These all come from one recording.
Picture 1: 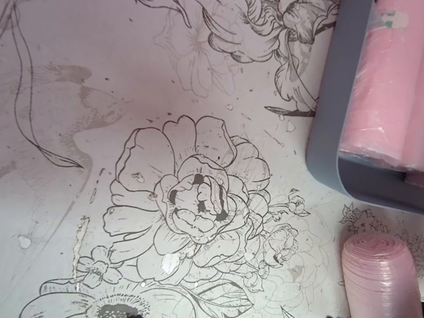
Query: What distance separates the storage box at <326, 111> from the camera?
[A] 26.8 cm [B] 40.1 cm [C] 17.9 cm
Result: [C]
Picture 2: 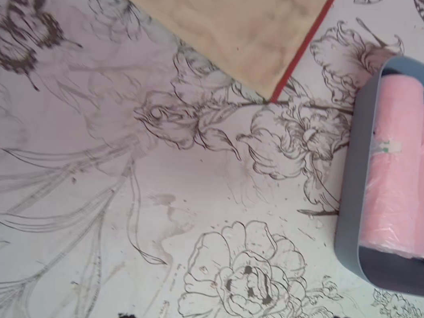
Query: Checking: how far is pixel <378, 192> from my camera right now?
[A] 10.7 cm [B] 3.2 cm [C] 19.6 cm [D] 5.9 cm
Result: [C]
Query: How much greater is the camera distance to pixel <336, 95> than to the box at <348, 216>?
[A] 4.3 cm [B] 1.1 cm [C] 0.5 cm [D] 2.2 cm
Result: [A]
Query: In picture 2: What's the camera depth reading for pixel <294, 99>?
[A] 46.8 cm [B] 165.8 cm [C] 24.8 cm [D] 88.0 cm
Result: [C]
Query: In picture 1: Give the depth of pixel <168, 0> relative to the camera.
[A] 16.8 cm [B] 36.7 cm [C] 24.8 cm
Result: [A]
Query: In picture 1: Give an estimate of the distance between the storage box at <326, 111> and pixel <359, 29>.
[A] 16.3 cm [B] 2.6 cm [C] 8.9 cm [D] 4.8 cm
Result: [D]
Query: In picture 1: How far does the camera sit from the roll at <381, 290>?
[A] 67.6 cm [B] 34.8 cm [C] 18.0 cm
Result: [C]
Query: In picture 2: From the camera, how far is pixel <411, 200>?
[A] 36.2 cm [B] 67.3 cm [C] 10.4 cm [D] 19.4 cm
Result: [D]
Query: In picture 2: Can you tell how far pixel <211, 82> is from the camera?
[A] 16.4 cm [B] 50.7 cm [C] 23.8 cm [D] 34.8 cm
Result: [C]
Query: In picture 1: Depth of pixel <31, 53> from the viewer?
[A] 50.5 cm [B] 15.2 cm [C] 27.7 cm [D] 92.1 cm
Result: [B]
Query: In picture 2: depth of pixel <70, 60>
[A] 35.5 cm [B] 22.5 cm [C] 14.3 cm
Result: [B]
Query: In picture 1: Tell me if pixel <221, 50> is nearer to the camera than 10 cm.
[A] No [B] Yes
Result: [A]
